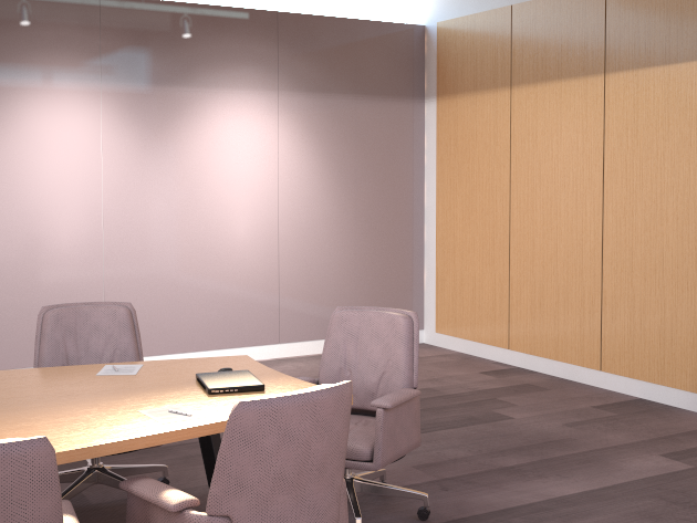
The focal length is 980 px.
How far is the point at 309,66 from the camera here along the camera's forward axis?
28.4 ft

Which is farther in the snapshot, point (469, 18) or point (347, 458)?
point (469, 18)

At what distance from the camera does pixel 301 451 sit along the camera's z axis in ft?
9.87

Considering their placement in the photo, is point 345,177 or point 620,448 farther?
point 345,177

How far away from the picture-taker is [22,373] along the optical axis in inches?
169

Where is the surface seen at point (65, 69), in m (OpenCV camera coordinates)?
(-2.20, -1.50, 7.60)

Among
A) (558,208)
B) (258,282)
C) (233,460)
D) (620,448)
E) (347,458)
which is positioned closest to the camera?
(233,460)

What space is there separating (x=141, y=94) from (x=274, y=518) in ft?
18.2

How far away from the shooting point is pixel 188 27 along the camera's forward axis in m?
8.07

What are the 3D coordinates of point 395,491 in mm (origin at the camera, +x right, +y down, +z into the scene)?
(219, 1071, 4602)

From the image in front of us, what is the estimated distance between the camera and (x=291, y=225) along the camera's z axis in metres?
8.69

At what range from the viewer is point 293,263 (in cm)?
873

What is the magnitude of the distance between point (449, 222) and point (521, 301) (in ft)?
3.92

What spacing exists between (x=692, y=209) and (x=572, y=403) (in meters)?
1.58

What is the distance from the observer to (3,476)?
7.97 feet

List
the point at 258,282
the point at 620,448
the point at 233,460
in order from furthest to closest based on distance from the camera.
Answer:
the point at 258,282 > the point at 620,448 > the point at 233,460

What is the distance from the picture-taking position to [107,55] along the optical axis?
25.4 feet

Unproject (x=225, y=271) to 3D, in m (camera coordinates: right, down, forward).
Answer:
(-1.05, 0.08, 8.40)

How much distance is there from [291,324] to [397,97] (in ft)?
7.68

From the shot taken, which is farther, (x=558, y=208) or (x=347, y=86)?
(x=347, y=86)

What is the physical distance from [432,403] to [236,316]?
7.32 ft

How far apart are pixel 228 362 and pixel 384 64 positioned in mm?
5139

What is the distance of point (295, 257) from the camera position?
8737mm
